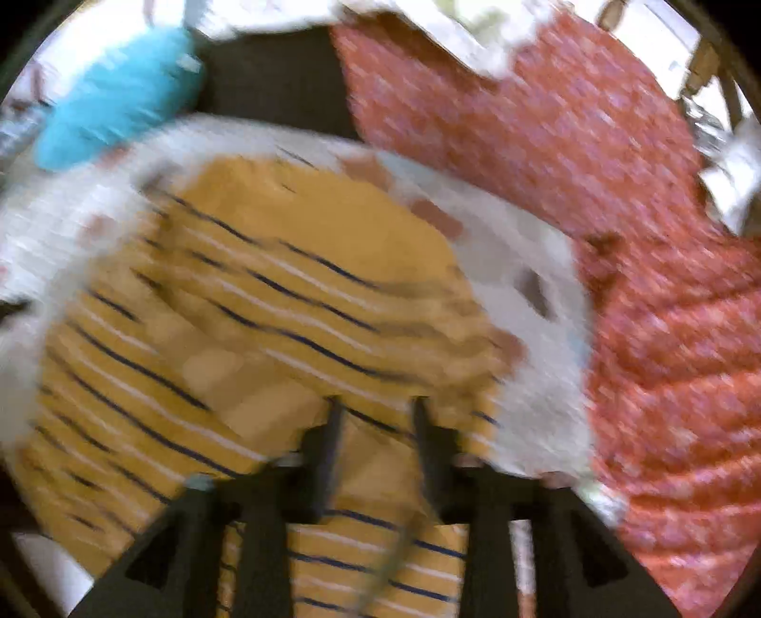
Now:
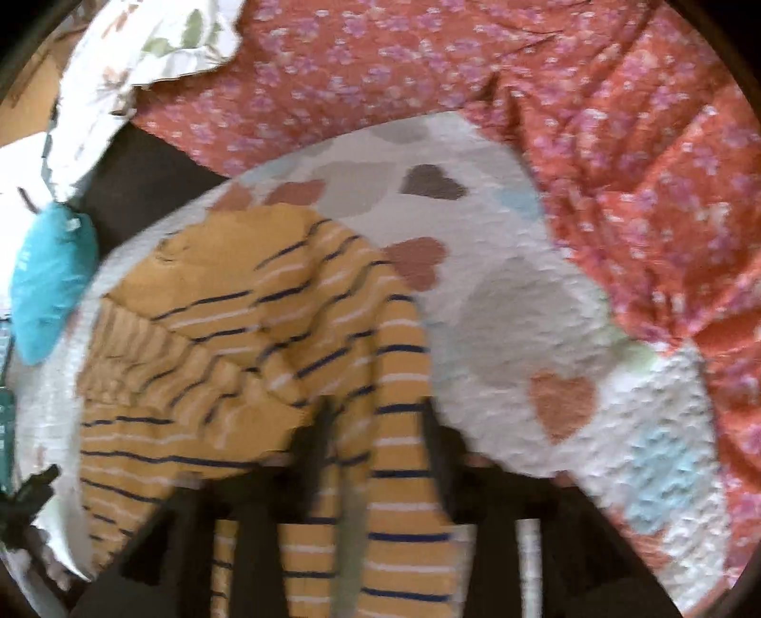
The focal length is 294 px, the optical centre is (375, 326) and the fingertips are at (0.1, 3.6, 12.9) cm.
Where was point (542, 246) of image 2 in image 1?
[575, 388]
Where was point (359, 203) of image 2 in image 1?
[485, 272]
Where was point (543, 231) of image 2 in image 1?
[580, 377]
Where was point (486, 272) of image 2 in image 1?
[541, 388]
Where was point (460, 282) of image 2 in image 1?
[526, 385]
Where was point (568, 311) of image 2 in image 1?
[569, 440]
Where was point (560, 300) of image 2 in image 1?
[568, 430]
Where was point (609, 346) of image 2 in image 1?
[578, 472]
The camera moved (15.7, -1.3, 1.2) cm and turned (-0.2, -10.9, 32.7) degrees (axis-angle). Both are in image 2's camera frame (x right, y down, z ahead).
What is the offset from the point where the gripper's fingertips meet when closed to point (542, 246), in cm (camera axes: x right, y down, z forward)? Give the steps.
In image 1: (575, 388)
Lens distortion: too large to triangulate
Estimated depth ≈ 24.9 cm
Right of the camera ≈ 16.7 cm
Down from the camera ≈ -8.0 cm
From the fingertips = (right, down, depth) − fingertips = (16.7, -8.0, 24.9) − (0.1, 3.6, 12.9) = (16.6, -11.6, 12.0) cm
Would the fingertips close on that exact spot? no
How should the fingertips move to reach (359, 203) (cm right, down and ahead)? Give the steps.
In image 1: (485, 272)
Lens distortion: small
With the camera's turn undone = (485, 272) rotated by (0.2, 10.9, -32.7) degrees = (498, 195)
Disparity in x = 498 − 359 = 139 px
Pixels from centre = 498 − 375 = 123 px
Depth = (focal length × move right − pixels from centre × move ahead) ÷ disparity = (294 × 15.7 − 123 × 1.2) ÷ 139 = (4615.8 − 147.6) ÷ 139 = 4468.2 ÷ 139 = 32.1 cm
Right of the camera ≈ -1.8 cm
Down from the camera ≈ -14.5 cm
From the fingertips = (right, down, depth) − fingertips = (-1.8, -14.5, 32.1) − (0.1, 3.6, 12.9) = (-1.9, -18.1, 19.2) cm
Would the fingertips close on that exact spot? no
